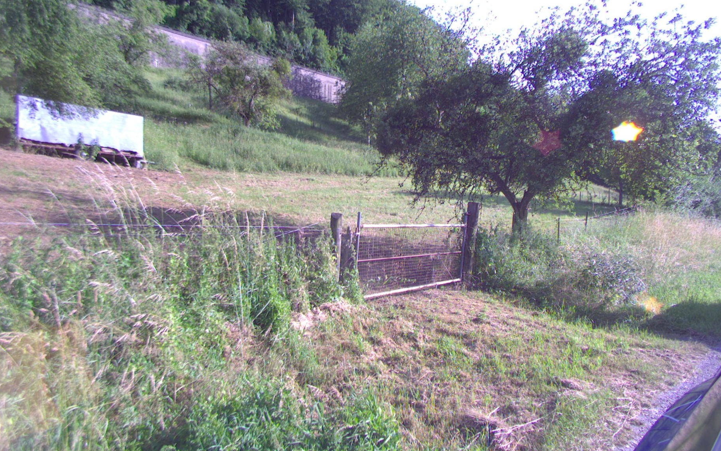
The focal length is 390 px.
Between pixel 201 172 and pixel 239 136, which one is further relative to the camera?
pixel 239 136

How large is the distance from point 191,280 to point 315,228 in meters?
8.77

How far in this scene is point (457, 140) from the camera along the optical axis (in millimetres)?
11133

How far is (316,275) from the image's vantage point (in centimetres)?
511

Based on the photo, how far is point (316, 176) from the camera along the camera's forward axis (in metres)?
27.5

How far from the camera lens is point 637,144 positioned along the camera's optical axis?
9538mm

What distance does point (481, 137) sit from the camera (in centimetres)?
1107

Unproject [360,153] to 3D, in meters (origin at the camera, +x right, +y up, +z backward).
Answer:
(-0.04, 6.17, -34.87)

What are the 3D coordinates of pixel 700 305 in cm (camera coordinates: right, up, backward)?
(564, -128, -646)

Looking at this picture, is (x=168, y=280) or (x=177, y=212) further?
(x=177, y=212)

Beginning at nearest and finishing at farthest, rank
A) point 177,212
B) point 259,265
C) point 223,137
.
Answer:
point 259,265 < point 177,212 < point 223,137

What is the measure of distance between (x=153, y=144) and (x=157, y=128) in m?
3.55

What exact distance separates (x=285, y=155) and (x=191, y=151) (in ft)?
21.1

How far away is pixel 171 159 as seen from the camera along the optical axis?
908 inches

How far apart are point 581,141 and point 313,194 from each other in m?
13.7

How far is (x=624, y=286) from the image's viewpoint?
22.0 ft

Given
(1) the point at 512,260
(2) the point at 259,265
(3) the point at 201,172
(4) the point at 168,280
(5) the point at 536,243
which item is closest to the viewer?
(4) the point at 168,280

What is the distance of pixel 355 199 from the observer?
68.5 feet

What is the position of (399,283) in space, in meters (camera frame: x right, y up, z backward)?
(0.77, -1.08, -7.57)

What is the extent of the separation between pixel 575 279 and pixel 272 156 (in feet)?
77.2

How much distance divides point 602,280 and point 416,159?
615 centimetres

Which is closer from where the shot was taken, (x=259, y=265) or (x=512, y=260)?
(x=259, y=265)

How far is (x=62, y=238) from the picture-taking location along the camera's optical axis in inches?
297
